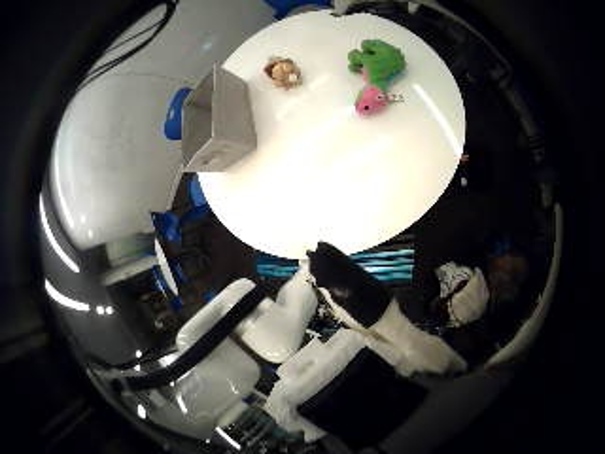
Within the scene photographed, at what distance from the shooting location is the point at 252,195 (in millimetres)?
477

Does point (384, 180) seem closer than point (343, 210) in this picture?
Yes

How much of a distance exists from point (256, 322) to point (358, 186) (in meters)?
0.36

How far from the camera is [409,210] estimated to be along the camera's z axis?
0.903 ft

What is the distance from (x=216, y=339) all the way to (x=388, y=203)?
43.2 centimetres

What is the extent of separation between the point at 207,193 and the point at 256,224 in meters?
0.36

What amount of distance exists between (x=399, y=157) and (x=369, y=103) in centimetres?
13.8

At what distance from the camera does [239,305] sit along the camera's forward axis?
0.717 ft

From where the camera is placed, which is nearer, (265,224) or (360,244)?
(360,244)

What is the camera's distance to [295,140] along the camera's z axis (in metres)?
0.36

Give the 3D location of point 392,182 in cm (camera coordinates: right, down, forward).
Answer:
(20.9, -9.3, 28.1)

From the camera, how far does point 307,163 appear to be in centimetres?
36.4

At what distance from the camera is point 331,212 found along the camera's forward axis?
363 millimetres

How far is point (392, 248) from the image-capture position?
37.0 centimetres

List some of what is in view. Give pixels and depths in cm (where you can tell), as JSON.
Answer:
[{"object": "small pink toy", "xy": [371, 101], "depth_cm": 21.5}, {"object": "grey box container", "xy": [222, 123], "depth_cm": 29.3}, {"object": "brown toy", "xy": [282, 72]}, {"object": "green plush toy", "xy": [379, 61]}, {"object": "round white table", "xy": [322, 190], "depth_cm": 36.2}, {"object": "blue chair", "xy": [176, 112]}]

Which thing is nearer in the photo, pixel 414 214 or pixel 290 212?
pixel 414 214

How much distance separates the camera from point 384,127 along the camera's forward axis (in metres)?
0.26

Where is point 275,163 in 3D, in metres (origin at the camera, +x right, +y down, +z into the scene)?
(-0.076, -0.183, 0.409)
